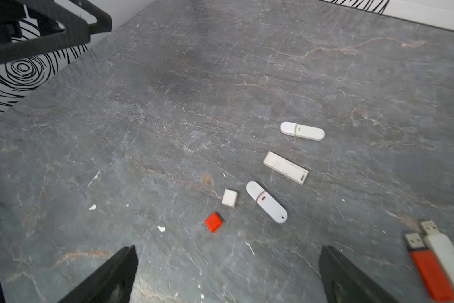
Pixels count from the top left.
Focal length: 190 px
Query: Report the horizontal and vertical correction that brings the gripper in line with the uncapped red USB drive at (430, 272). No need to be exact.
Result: right by 0.19 metres, down by 0.09 metres
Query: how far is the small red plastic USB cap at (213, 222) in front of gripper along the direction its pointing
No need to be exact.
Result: 0.11 metres
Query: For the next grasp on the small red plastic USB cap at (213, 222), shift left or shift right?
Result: left
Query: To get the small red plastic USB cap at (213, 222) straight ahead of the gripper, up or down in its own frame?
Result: down
